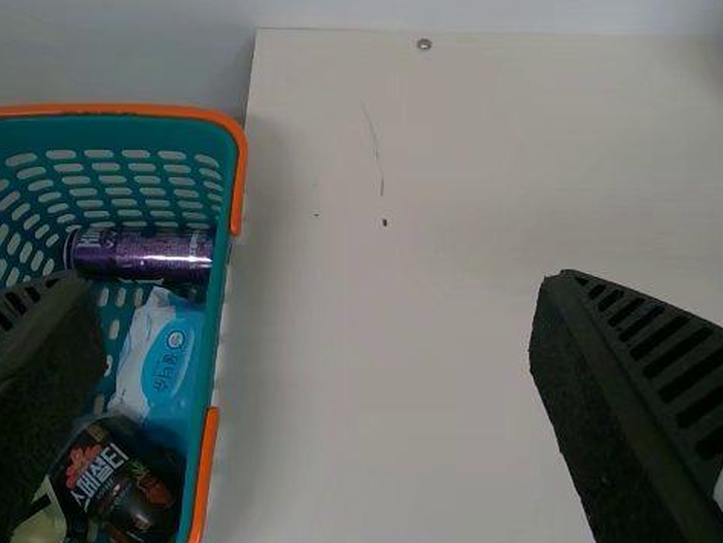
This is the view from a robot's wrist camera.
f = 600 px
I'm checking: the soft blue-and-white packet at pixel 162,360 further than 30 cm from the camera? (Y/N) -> Y
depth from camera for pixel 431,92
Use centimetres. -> 56 cm.
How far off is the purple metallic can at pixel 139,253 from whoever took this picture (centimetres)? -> It's about 58 cm away.
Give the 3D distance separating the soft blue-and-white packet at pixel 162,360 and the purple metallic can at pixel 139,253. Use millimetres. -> Around 109 mm, point to point.
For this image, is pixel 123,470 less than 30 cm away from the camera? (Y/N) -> N
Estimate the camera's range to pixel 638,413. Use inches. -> Its depth is about 3 in.
